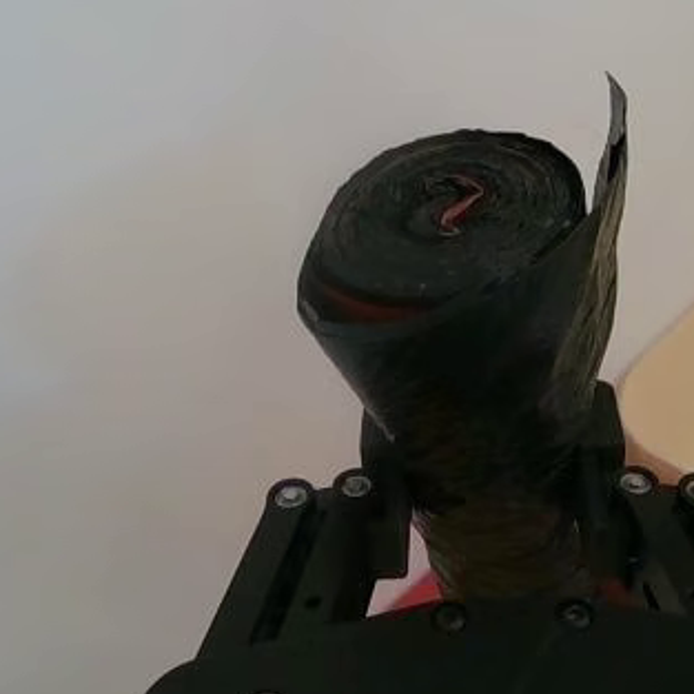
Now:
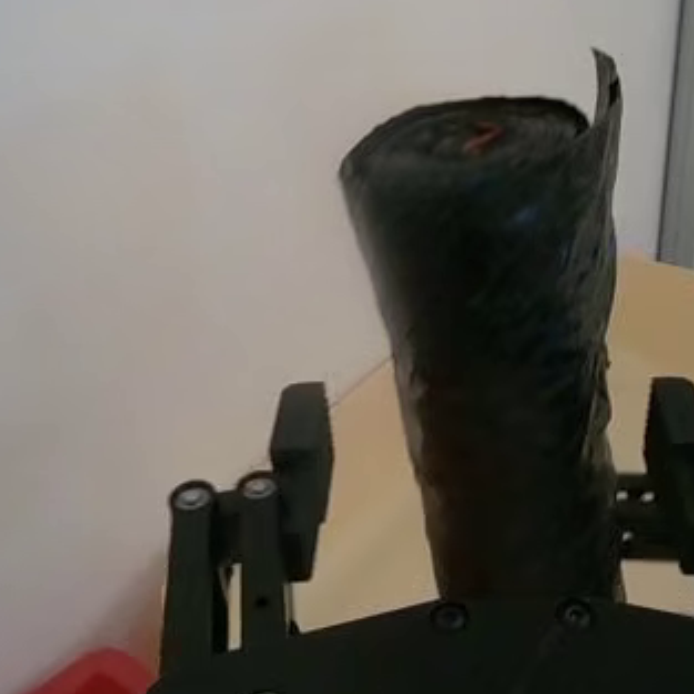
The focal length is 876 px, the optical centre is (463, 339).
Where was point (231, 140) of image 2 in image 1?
[623, 34]
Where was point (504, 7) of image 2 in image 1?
out of view
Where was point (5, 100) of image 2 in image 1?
[464, 32]
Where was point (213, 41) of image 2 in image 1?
out of view
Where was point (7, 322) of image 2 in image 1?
hidden
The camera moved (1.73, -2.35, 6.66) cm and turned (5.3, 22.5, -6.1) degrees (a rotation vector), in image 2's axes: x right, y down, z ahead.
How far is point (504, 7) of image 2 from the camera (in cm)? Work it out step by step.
Same point in image 1: out of view, so can't triangulate
Depth ≈ 51.1 cm
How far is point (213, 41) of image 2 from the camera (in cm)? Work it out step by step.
Same point in image 1: out of view, so can't triangulate
Depth ≈ 33.2 cm
